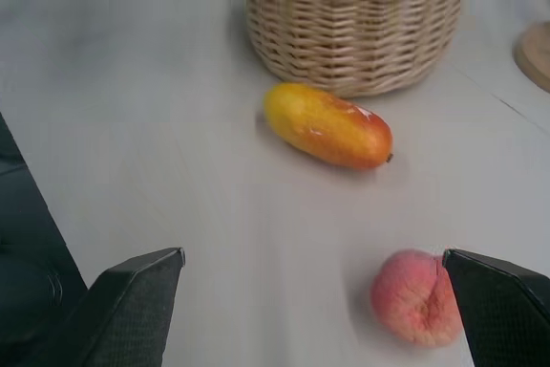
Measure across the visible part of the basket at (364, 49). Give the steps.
True size ≈ 17.7 cm
Edge pixels: (254, 49), (444, 49)
Size in the image = 444 − 254 = 190 px
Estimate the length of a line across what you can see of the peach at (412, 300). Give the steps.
True size ≈ 5.6 cm
Edge pixels: (399, 252), (426, 347)
Size in the image = √((426 − 399)² + (347 − 252)²) = 99 px
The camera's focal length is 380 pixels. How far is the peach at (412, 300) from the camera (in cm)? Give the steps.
Depth = focal length × true size ÷ size in the image = 380 × 5.6 ÷ 99 = 21.5 cm
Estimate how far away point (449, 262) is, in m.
0.101
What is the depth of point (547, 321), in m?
0.063
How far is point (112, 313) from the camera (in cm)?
6.2
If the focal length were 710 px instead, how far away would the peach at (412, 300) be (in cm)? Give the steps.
Depth = focal length × true size ÷ size in the image = 710 × 5.6 ÷ 99 = 40.2 cm
